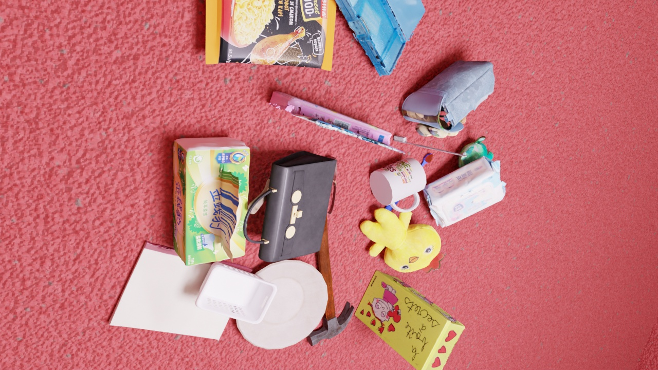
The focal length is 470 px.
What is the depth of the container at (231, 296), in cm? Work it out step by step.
Endpoints: (202, 282), (270, 305)
Real size ≈ 12.6 cm
Size in the image = √((270 - 202)² + (305 - 282)²) = 72 px
Distance = focal length · real size / size in the image = 470 · 12.6 / 72 = 82.2 cm
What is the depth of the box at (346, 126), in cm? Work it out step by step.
Endpoints: (269, 101), (404, 152)
Real size ≈ 24.7 cm
Size in the image = √((404 - 269)² + (152 - 101)²) = 144 px
Distance = focal length · real size / size in the image = 470 · 24.7 / 144 = 80.6 cm
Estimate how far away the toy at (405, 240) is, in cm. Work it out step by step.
Endpoints: (363, 234), (438, 234)
Real size ≈ 16.4 cm
Size in the image = 438 - 363 = 75 px
Distance = focal length · real size / size in the image = 470 · 16.4 / 75 = 102.8 cm
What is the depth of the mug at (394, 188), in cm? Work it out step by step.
Endpoints: (369, 182), (426, 182)
Real size ≈ 11.8 cm
Size in the image = 426 - 369 = 57 px
Distance = focal length · real size / size in the image = 470 · 11.8 / 57 = 97.3 cm
